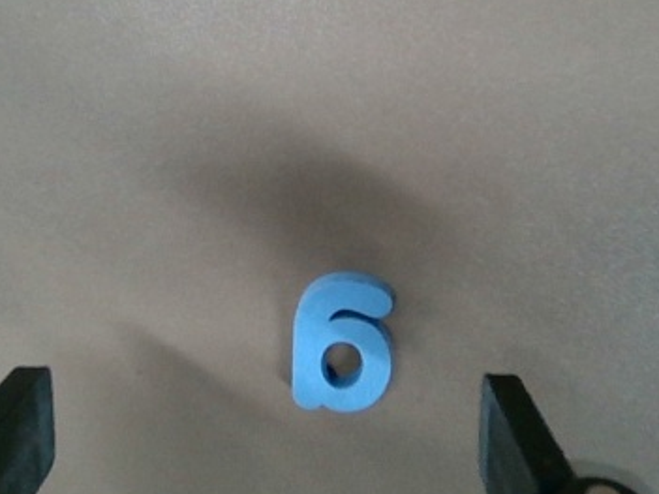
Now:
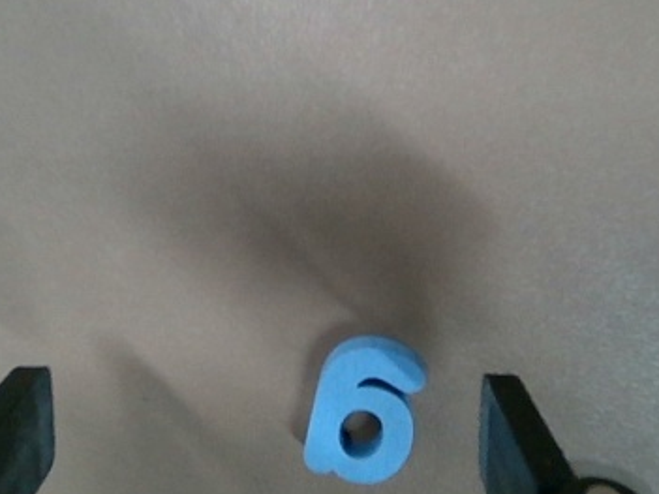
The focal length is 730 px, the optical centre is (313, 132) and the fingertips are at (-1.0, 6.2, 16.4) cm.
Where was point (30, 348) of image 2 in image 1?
[27, 338]
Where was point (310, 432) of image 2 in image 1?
[295, 370]
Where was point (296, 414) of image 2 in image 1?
[280, 357]
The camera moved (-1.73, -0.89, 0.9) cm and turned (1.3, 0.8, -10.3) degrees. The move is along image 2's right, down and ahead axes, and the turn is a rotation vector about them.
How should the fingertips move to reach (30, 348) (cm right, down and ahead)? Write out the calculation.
Match in image 1: (27, 338)
Lens distortion: small
With the camera's turn undone = (27, 338) rotated by (-1.3, -0.8, 10.3) degrees = (-21, 301)
Parallax in x = -21 − 30 = -51 px
Pixels from centre = -21 − 313 = -334 px
Depth = (focal length × move right − pixels from centre × move ahead) ÷ parallax = (730 × (-1.73) − (-334) × 0.9) ÷ (-51) = (-1262.9 − (-300.6)) ÷ (-51) = -962.3 ÷ (-51) = 18.9 cm
Right of the camera = (x − centre x) × depth ÷ focal length = (30 − 313) × 18.9 ÷ 730 = -7.3 cm
Down from the camera = (y − centre y) × depth ÷ focal length = (348 − 132) × 18.9 ÷ 730 = 5.6 cm
Offset = (right, down, depth) − fingertips = (-7.3, 5.6, 18.9) − (-1.0, 6.2, 16.4) = (-6.3, -0.6, 2.5) cm
Between the fingers? no
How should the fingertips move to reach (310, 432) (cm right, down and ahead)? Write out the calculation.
Match in image 1: (295, 370)
Lens distortion: small
With the camera's turn undone = (295, 370) rotated by (-1.3, -0.8, 10.3) degrees = (241, 381)
Parallax in x = 241 − 310 = -69 px
Pixels from centre = 241 − 313 = -72 px
Depth = (focal length × move right − pixels from centre × move ahead) ÷ parallax = (730 × (-1.73) − (-72) × 0.9) ÷ (-69) = (-1262.9 − (-64.8)) ÷ (-69) = -1198.1 ÷ (-69) = 17.4 cm
Right of the camera = (x − centre x) × depth ÷ focal length = (310 − 313) × 17.4 ÷ 730 = -0.1 cm
Down from the camera = (y − centre y) × depth ÷ focal length = (432 − 132) × 17.4 ÷ 730 = 7.2 cm
Offset = (right, down, depth) − fingertips = (-0.1, 7.2, 17.4) − (-1.0, 6.2, 16.4) = (0.9, 1.0, 1.0) cm
Between the fingers? maybe
